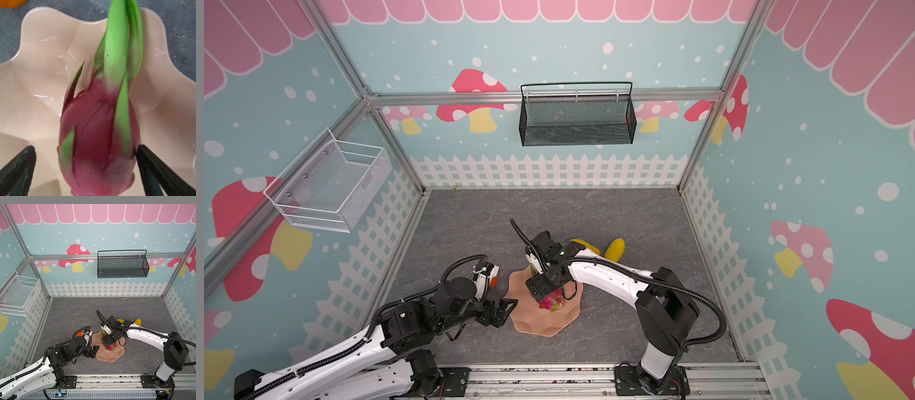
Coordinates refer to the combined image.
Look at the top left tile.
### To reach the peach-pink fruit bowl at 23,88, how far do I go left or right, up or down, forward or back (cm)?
left 8.2 centimeters, then up 1.7 centimeters, then forward 7.7 centimeters

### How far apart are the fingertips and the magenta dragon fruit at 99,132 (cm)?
2.2 centimeters

